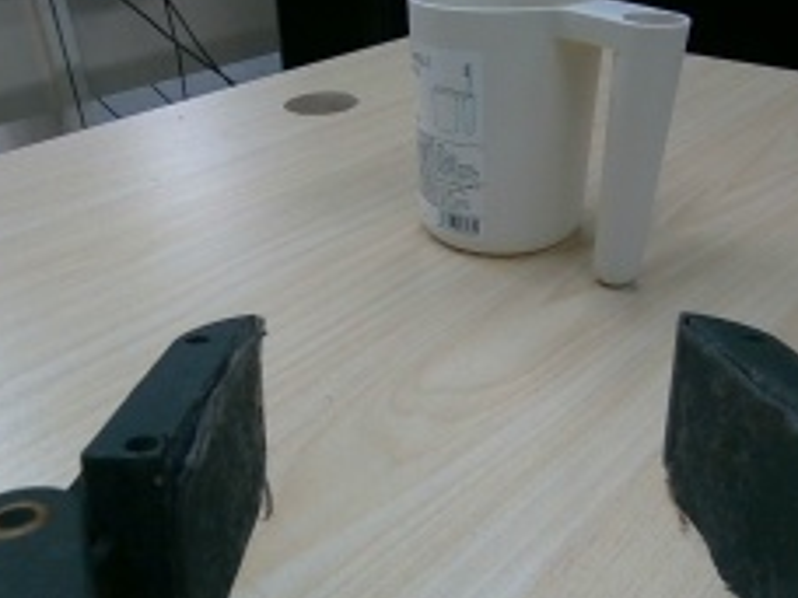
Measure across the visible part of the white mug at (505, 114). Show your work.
True size ≈ 9.1 cm
Opposite edges: (418, 97), (662, 145)
Size in the image = √((662 − 418)² + (145 − 97)²) = 249 px
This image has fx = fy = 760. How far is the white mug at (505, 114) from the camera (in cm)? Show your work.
Depth = focal length × true size ÷ size in the image = 760 × 9.1 ÷ 249 = 27.8 cm
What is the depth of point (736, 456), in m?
0.085
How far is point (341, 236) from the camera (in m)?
0.332
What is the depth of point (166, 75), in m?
1.569
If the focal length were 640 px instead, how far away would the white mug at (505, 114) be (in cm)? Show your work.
Depth = focal length × true size ÷ size in the image = 640 × 9.1 ÷ 249 = 23.4 cm
